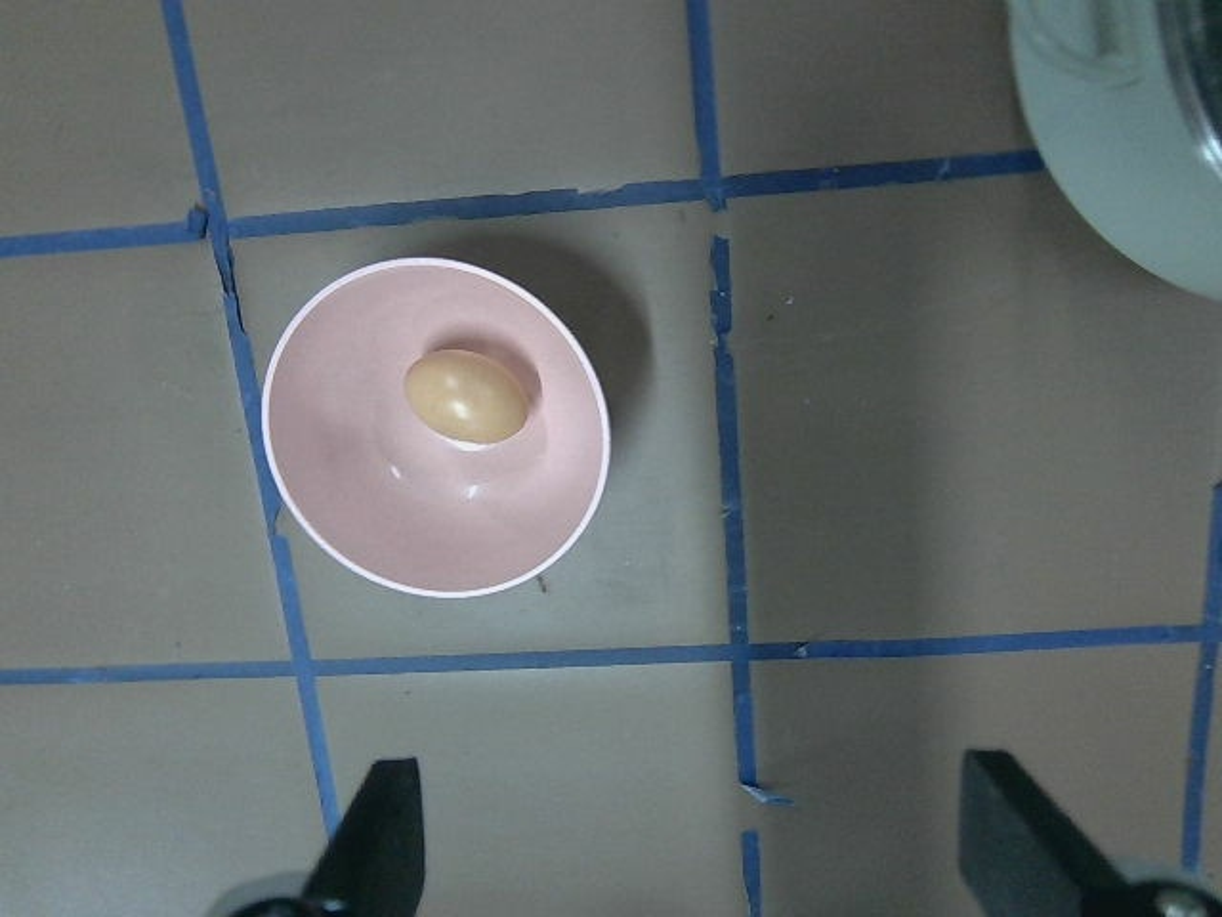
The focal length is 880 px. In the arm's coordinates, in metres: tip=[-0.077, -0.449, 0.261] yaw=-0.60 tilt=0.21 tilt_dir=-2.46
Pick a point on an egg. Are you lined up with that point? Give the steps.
Egg: pixel (468, 400)
Spot straight below the gripper: (675, 414)
Gap right in the picture ≈ -0.094 m
Gap up in the picture ≈ 0.010 m
Picture right, in the arm's axes = (cos(yaw), sin(yaw)) = (cos(-0.60), sin(-0.60)) = (0.825, -0.565)
Picture up, in the arm's axes = (-sin(yaw), cos(yaw)) = (0.565, 0.825)
Move = gap right * picture right + gap up * picture up = -0.094 * (0.825, -0.565) + 0.010 * (0.565, 0.825) = (-0.072, 0.061) m
New position = tip + move = (-0.077, -0.449) + (-0.072, 0.061) = (-0.149, -0.388) m
Length of the move = sqrt((-0.072)^2 + 0.061^2) = 0.094 m
Lined up (within 0.02 m)? 0.094 >= 0.02, so no
